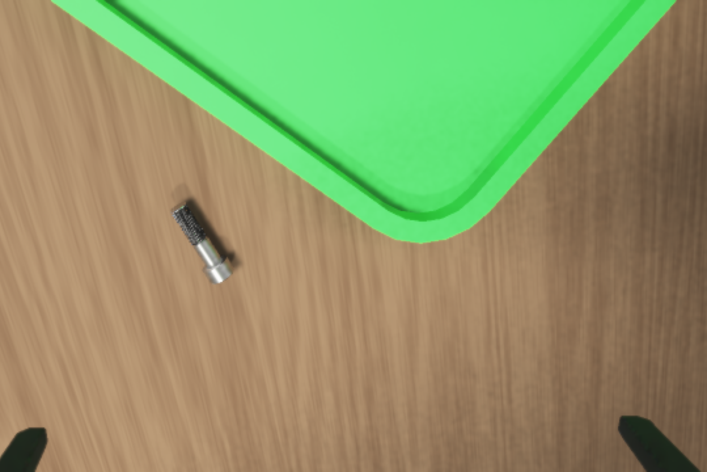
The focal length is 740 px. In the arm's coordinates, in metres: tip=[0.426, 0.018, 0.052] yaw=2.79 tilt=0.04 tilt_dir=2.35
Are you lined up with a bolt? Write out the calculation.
Bolt: pixel (203, 245)
Spot straight below the gripper: (289, 193)
Error right in the picture ≈ -0.028 m
Error up in the picture ≈ -0.014 m
Picture right, in the arm's axes = (cos(yaw), sin(yaw)) = (cos(2.79), sin(2.79)) = (-0.939, 0.344)
Picture up, in the arm's axes = (-sin(yaw), cos(yaw)) = (-0.344, -0.939)
Move = error right · picture right + error up · picture up = -0.028 · (-0.939, 0.344) + (-0.014) · (-0.344, -0.939) = (0.031, 0.004) m
New position = tip + move = (0.426, 0.018) + (0.031, 0.004) = (0.457, 0.022) m
Distance to move = √(0.031² + 0.004²) = 0.031 m
Lined up (within 0.02 m)? 0.031 ≥ 0.02, so no
